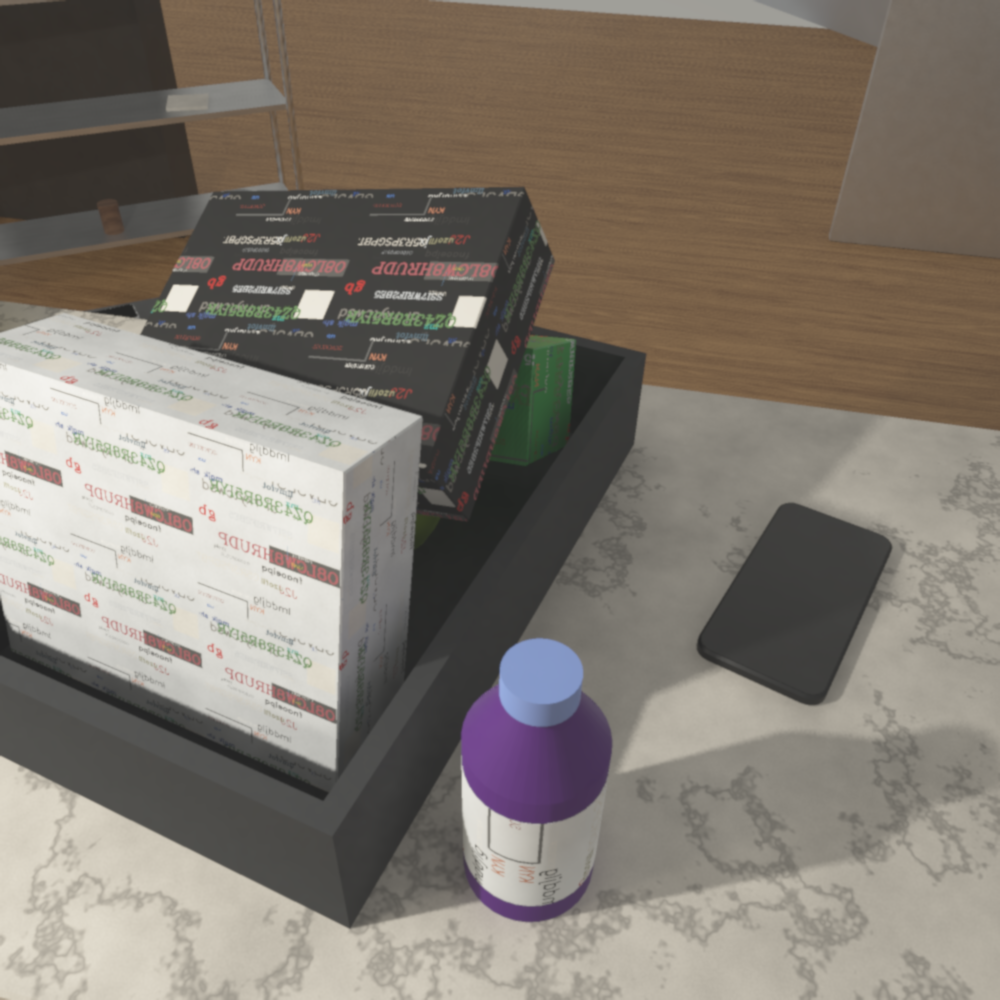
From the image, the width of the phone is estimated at 0.07 m.
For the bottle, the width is 0.06 m.
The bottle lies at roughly 0.34 m from the camera.
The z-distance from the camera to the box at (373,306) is 0.48 m.
